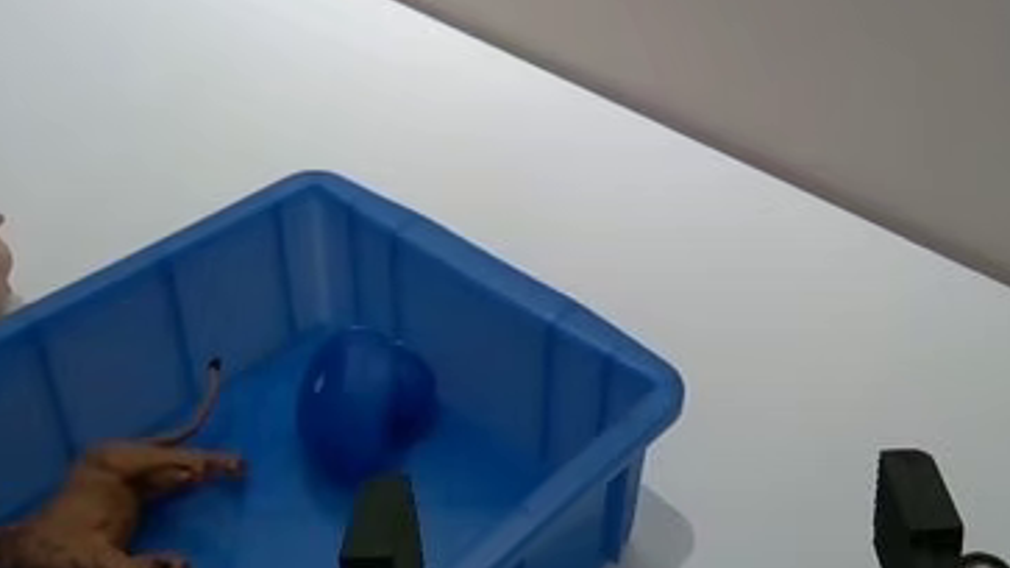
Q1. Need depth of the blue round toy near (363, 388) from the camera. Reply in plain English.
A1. I'd say 0.377 m.

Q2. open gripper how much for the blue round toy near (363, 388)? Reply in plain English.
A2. It's about 0.050 m across.

